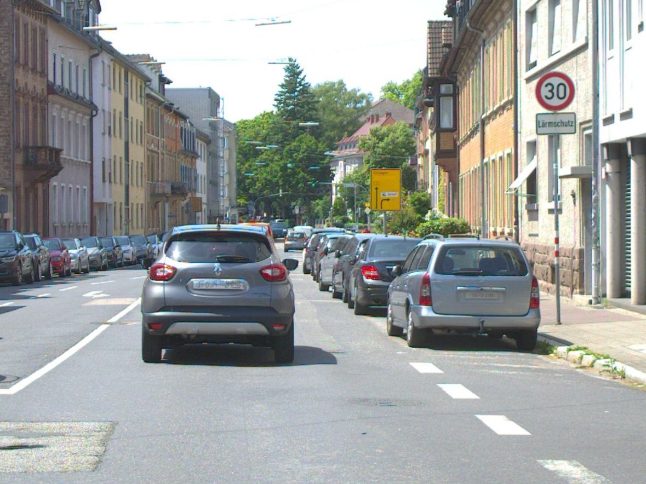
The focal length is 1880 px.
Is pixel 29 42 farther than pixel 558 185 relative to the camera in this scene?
Yes

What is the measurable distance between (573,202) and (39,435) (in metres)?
25.8

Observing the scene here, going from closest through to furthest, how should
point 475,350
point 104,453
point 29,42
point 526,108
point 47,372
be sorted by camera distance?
point 104,453 < point 47,372 < point 475,350 < point 526,108 < point 29,42

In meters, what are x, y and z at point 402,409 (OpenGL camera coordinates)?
(0.69, -1.42, -16.12)

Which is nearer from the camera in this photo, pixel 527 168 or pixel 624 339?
pixel 624 339

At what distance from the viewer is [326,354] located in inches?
915

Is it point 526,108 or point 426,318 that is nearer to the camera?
point 426,318

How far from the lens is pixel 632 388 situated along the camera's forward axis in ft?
60.6

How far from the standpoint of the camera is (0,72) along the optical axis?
2814 inches

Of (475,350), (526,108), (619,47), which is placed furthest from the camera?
(526,108)

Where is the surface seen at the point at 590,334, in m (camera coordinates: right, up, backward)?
(3.68, -1.27, -26.04)

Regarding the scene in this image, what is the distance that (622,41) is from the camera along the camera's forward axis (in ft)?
108

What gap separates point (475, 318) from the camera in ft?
78.1

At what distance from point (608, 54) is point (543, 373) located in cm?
1520

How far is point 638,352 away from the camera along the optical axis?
22.1m

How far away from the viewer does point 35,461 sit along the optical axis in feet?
40.3

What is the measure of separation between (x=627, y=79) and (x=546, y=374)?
13.8 metres

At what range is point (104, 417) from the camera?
595 inches

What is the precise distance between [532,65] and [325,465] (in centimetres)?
3537

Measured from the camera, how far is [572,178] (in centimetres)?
3995

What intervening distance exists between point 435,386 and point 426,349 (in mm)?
5801

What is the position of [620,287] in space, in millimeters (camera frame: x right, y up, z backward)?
(5251, -791, -33418)

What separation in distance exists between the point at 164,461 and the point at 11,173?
6797 cm
